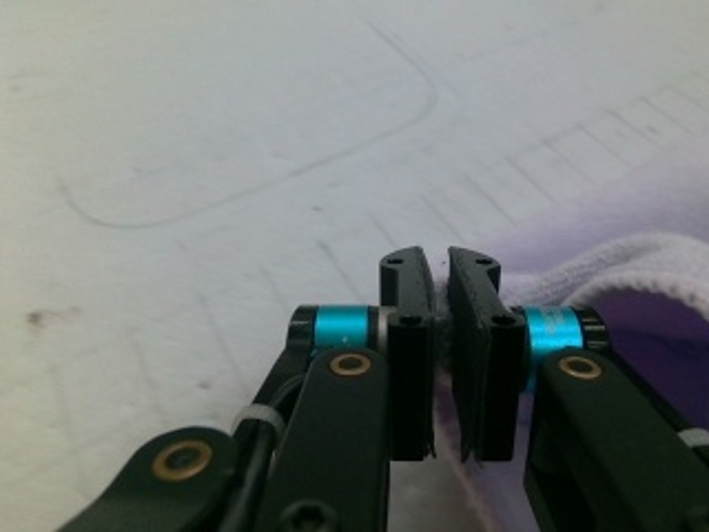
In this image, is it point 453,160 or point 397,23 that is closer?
point 453,160

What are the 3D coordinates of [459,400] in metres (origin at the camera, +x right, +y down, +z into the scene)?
(0.020, 0.025, 0.088)

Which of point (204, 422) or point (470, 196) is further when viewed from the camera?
point (470, 196)

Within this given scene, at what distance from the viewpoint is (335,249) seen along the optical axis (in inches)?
5.97

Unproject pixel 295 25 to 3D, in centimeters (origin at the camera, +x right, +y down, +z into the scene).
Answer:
(-2.7, -11.3, 22.8)

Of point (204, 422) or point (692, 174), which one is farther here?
point (692, 174)

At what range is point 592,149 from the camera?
7.13 inches

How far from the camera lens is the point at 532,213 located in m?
0.16

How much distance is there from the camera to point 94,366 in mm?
129

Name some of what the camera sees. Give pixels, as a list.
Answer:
- looped terry hem [681,291]

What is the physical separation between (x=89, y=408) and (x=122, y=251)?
4.9 cm

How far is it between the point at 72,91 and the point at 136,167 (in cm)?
5.5

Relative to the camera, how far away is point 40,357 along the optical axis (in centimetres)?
13.1

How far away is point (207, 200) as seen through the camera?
0.16 meters

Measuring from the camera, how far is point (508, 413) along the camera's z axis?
78 millimetres

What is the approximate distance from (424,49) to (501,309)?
0.575 ft

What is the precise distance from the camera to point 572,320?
0.08m

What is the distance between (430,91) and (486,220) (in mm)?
72
